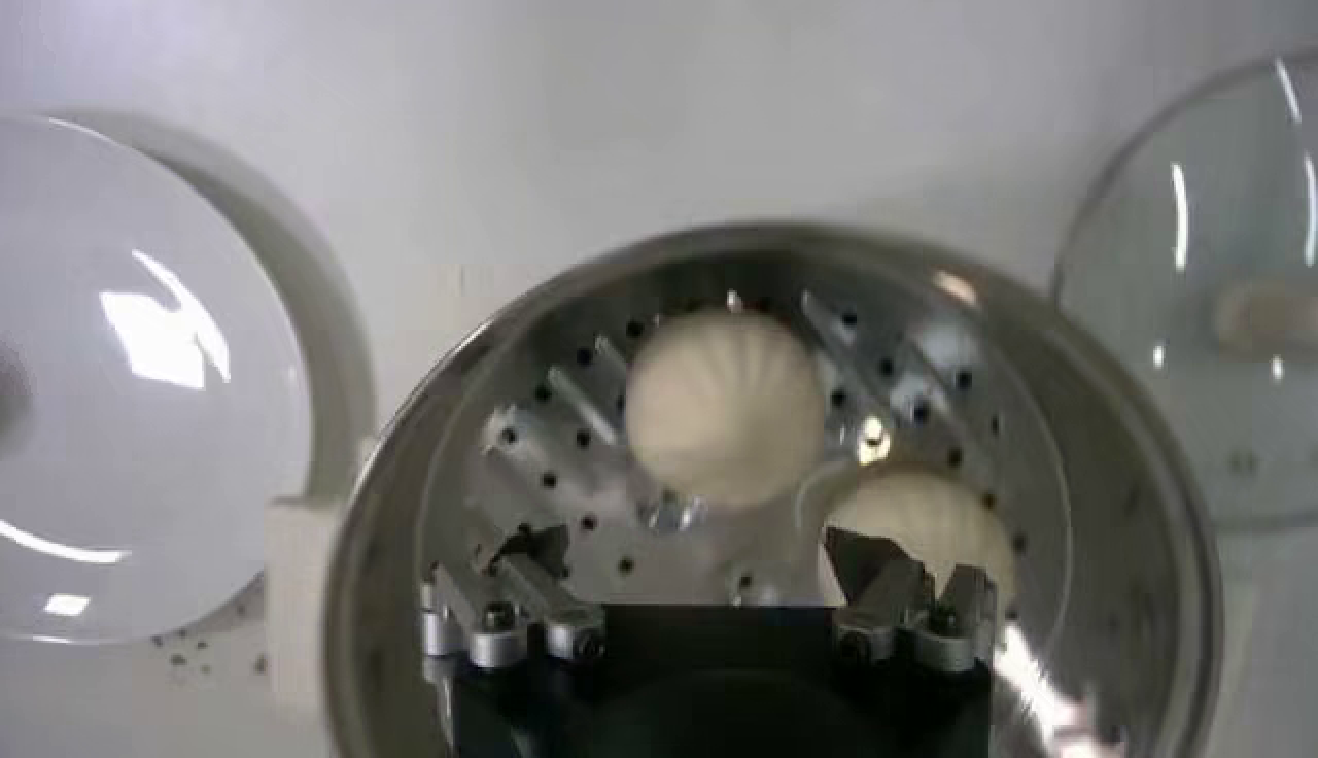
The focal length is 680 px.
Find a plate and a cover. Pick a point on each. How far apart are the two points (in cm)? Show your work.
Plate: pixel (122, 454), depth: about 42.4 cm
Cover: pixel (1214, 309), depth: about 40.5 cm
Difference in the image plane: about 68.3 cm
Depth difference = 42.4 - 40.5 = 1.9 cm
Distance = sqrt(difference in the image plane^2 + depth difference^2) = sqrt(68.3^2 + 1.9^2) = 68.3 cm
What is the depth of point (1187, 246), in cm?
40.8
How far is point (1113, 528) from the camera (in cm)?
25.5
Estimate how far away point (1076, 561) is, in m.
0.278
